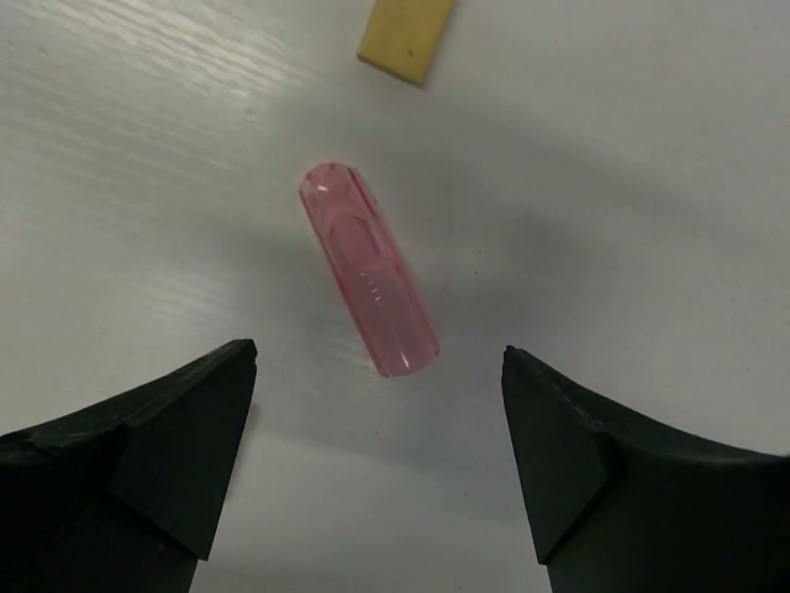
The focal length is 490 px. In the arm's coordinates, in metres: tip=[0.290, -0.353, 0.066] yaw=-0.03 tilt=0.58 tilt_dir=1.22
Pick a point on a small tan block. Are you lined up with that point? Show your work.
Small tan block: pixel (399, 43)
Where the gripper would land: (356, 304)
Error right in the picture ≈ 0.015 m
Error up in the picture ≈ 0.092 m
Picture right, in the arm's axes = (cos(yaw), sin(yaw)) = (cos(-0.03), sin(-0.03)) = (1.000, -0.030)
Picture up, in the arm's axes = (-sin(yaw), cos(yaw)) = (0.030, 1.000)
Move = error right * picture right + error up * picture up = 0.015 * (1.000, -0.030) + 0.092 * (0.030, 1.000) = (0.018, 0.092) m
Target = tip + move = (0.290, -0.353) + (0.018, 0.092) = (0.308, -0.261) m
Distance to move = sqrt(0.018^2 + 0.092^2) = 0.094 m
Lined up (within 0.02 m)? 0.094 >= 0.02, so no
